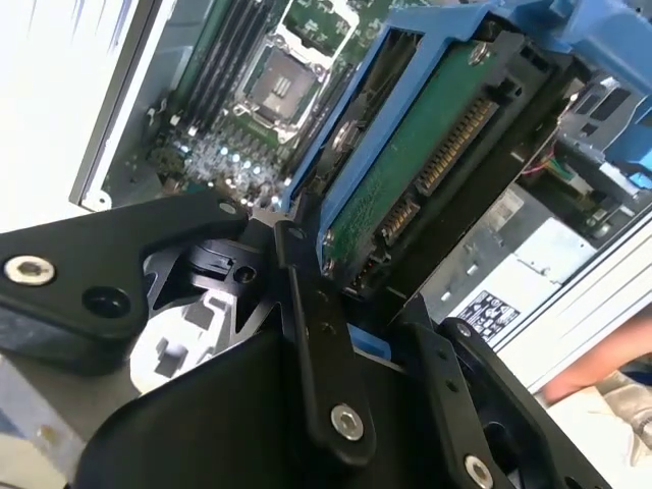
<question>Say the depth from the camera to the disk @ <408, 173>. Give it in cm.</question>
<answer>10.5</answer>
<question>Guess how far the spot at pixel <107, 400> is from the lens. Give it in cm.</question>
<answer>6.2</answer>
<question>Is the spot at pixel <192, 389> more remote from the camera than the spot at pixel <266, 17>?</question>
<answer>No.</answer>
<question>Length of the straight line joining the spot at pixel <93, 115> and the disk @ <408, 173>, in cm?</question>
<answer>30.5</answer>
